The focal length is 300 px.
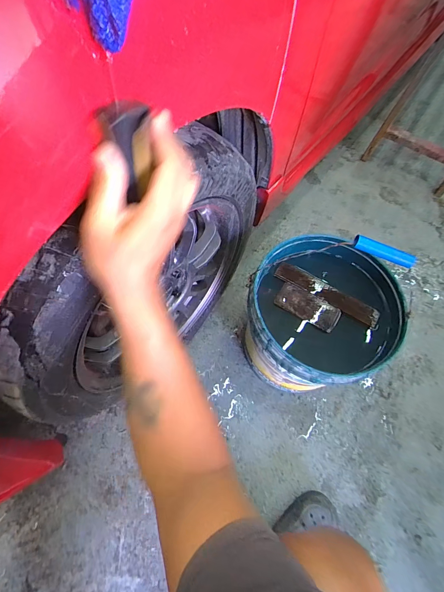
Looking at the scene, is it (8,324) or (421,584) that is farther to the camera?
(421,584)

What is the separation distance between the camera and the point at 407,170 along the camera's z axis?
138.7 centimetres

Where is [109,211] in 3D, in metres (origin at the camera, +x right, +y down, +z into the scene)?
(-0.097, -0.073, 0.259)

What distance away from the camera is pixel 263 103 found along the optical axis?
0.45m

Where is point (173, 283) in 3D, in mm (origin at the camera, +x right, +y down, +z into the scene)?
(-101, -26, 632)

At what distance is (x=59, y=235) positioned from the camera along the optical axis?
0.32 m

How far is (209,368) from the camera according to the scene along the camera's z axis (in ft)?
2.74

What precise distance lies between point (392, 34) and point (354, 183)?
57.8cm

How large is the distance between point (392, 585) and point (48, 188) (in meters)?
0.97

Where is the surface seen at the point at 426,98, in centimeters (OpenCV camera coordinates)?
(120.9, -116.6, 177.3)

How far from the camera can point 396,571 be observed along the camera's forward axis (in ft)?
2.17

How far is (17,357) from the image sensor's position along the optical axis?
1.145 ft

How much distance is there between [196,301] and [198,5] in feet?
1.97

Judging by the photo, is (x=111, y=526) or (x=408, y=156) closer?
(x=111, y=526)

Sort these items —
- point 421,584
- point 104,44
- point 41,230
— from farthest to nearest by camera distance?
point 421,584 > point 41,230 > point 104,44

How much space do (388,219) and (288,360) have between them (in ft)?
3.31

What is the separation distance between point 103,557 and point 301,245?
2.628 feet

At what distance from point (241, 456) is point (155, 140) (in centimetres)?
73.3

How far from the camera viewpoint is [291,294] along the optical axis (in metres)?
0.65

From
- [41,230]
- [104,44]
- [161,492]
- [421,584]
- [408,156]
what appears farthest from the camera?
[408,156]

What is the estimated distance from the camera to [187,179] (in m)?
0.28

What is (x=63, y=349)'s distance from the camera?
1.252 ft

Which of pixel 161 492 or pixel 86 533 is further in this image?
pixel 86 533
